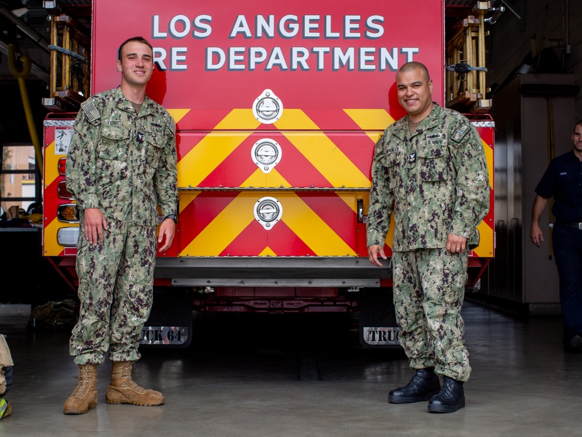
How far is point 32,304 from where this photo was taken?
10727mm

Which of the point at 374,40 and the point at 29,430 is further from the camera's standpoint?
the point at 374,40

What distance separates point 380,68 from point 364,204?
869 millimetres

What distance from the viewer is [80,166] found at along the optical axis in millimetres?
4399

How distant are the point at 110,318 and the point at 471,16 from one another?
301 centimetres

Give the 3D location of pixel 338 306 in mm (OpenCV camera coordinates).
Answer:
(374, 691, 6209)

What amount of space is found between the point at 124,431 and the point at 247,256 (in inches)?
54.6

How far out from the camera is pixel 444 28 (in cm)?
496

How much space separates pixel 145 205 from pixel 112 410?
1.16m

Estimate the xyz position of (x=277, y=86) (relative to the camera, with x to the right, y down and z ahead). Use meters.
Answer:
(-0.08, -0.83, 4.97)

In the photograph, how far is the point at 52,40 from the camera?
5.19 metres

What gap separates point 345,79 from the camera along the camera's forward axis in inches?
196

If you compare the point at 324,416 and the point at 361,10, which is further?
the point at 361,10

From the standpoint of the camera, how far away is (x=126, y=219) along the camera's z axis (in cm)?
444

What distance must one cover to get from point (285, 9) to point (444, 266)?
193 cm

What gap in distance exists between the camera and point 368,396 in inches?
189

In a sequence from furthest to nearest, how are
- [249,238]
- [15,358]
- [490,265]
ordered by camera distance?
[490,265] → [15,358] → [249,238]

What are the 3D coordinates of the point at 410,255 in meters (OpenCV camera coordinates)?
(0.68, 0.21, 4.56)

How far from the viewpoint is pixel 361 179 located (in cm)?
483

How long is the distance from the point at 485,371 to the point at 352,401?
161 centimetres

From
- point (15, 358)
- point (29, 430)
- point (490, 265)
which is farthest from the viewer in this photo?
point (490, 265)

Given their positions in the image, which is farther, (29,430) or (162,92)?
(162,92)

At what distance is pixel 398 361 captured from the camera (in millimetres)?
6399
